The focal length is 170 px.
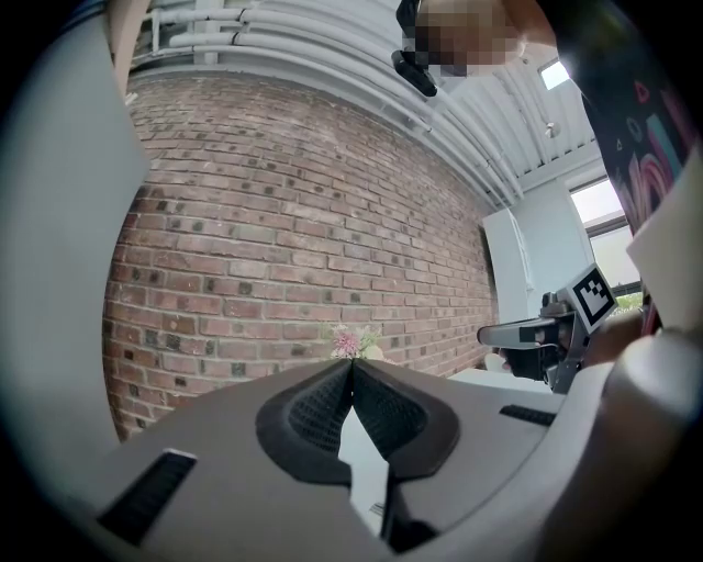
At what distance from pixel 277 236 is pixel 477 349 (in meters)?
1.450

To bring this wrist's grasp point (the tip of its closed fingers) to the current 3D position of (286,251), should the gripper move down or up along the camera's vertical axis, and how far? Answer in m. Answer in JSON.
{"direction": "up", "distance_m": 0.143}

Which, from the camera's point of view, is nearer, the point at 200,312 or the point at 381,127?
the point at 200,312

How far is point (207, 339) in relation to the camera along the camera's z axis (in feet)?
1.239

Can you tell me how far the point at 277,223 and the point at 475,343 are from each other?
1416 millimetres

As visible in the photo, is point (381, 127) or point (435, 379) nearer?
point (435, 379)

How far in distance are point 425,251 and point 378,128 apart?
1.012 meters

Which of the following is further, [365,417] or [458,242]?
[458,242]

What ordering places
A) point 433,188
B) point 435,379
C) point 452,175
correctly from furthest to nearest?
point 452,175 → point 433,188 → point 435,379

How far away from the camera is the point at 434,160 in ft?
4.292

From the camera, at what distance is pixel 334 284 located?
0.593 meters

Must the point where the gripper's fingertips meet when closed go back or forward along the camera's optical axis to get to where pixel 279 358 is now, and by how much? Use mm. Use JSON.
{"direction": "forward", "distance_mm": 352}

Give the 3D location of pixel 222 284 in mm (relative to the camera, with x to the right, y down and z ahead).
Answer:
(-387, 19, 427)

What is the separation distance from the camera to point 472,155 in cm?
129.2

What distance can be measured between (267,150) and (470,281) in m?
1.488

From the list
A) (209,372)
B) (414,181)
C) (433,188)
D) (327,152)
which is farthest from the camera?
(433,188)

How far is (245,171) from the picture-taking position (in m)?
0.512

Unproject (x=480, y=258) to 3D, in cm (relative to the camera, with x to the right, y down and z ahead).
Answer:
(117.5, -18.3, 128.8)

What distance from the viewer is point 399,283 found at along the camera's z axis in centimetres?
74.3

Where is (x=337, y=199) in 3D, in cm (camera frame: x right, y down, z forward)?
(-5.9, -34.4, 67.7)

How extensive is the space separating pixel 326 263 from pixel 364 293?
18.5 cm

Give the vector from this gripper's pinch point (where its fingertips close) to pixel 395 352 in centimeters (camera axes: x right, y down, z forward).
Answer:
(18.3, 26.6, 55.4)

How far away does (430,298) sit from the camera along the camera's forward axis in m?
0.828

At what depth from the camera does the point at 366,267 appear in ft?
2.213

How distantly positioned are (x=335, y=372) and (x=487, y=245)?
202.6 cm

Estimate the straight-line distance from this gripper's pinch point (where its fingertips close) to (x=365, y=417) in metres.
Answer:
0.041

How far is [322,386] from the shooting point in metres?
0.071
